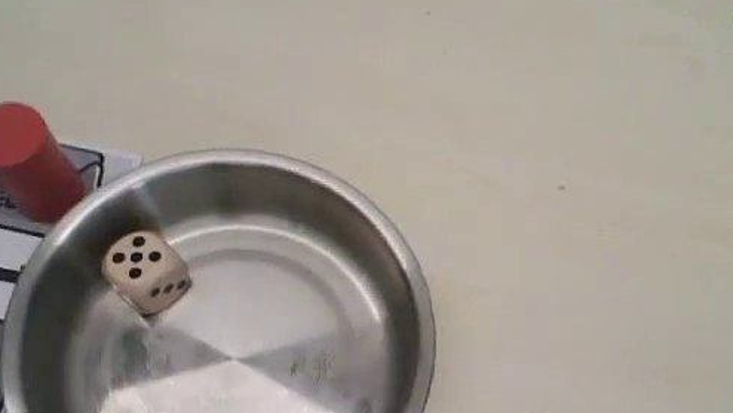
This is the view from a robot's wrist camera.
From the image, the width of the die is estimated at four centimetres.
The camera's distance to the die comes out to thirty-three centimetres.
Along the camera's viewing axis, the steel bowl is thirty-five centimetres out.
